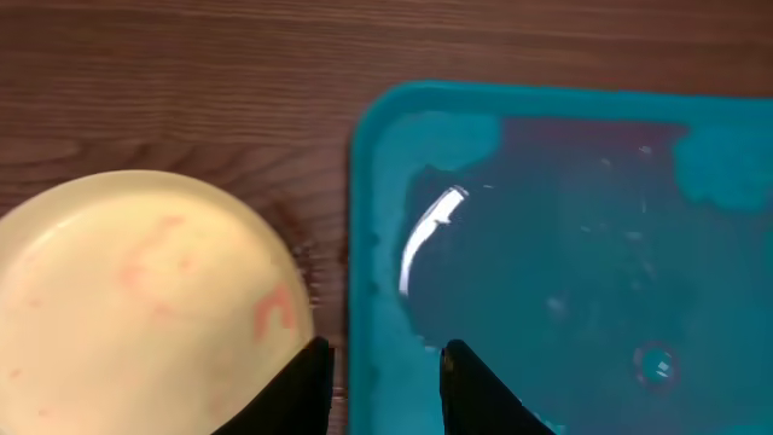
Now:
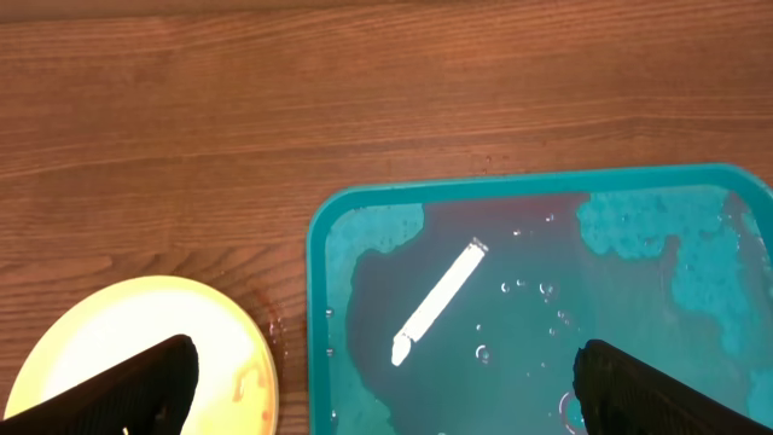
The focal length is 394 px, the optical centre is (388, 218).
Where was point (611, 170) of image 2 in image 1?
[723, 100]
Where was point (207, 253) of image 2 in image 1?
[213, 149]
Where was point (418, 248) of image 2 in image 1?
[487, 170]
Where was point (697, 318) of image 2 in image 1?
out of view
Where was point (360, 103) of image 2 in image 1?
out of view
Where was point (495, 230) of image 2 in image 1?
[579, 157]
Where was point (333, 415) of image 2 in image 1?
[376, 365]
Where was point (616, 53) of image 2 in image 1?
out of view
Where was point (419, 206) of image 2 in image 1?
[493, 116]
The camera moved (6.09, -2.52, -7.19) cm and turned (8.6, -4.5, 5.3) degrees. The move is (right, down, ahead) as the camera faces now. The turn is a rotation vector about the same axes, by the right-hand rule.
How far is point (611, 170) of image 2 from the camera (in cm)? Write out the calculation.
In image 1: (723, 100)
Lens distortion: small
Corrected for the turn = (723, 100) rotated by (-8.6, 4.5, -5.3) degrees = (755, 124)
Disparity in x = 755 - 611 = 144 px
Pixels from centre = 755 - 388 = 367 px
Depth = (focal length · move right - pixels from centre · move ahead) / disparity = (394 · 6.09 - 367 · (-7.19)) / 144 = (2399.46 - (-2638.73)) / 144 = 5038.19 / 144 = 35.0 cm
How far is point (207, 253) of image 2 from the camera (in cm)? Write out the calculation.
In image 1: (213, 149)
Lens distortion: small
Corrected for the turn = (213, 149) rotated by (-8.6, 4.5, -5.3) degrees = (248, 224)
Disparity in x = 248 - 207 = 41 px
Pixels from centre = 248 - 388 = -140 px
Depth = (focal length · move right - pixels from centre · move ahead) / disparity = (394 · 6.09 - (-140) · (-7.19)) / 41 = (2399.46 - 1006.6) / 41 = 1392.86 / 41 = 34.0 cm
